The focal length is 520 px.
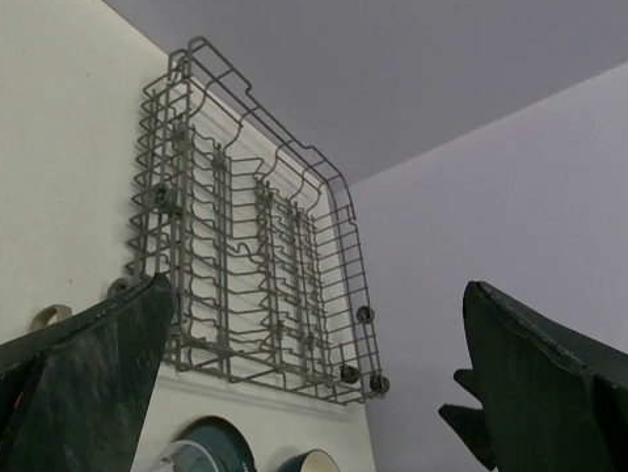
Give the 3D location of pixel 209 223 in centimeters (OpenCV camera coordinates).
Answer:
(-14.5, -1.7, 71.9)

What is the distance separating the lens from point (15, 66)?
533 millimetres

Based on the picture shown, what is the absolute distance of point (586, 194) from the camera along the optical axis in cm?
89.1

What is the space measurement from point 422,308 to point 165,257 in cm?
54.7

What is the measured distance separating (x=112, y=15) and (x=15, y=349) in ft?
2.368

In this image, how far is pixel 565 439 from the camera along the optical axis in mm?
82

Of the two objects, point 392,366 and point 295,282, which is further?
point 392,366

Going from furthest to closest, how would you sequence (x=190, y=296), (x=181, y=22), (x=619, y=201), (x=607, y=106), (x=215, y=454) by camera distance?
(x=607, y=106), (x=619, y=201), (x=181, y=22), (x=190, y=296), (x=215, y=454)

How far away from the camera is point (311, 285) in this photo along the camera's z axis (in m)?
0.917

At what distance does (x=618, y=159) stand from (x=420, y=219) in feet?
1.243

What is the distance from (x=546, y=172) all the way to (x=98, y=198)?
0.773 metres

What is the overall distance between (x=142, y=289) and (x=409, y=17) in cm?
75.4

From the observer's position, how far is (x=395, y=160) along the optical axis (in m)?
1.104

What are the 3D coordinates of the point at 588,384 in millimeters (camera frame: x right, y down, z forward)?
(41, 22, 75)

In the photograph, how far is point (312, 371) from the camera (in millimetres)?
815

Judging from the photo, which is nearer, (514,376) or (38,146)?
(514,376)

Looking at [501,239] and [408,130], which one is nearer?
[501,239]

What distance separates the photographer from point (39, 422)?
87 millimetres

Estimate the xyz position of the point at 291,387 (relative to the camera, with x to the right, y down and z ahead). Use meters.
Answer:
(-0.032, 0.221, 0.754)

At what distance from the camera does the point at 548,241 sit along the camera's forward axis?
0.901 metres

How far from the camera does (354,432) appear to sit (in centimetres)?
87.2

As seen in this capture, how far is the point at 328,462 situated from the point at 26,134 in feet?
1.697

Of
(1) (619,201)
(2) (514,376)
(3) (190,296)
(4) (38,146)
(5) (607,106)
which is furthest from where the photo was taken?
(5) (607,106)
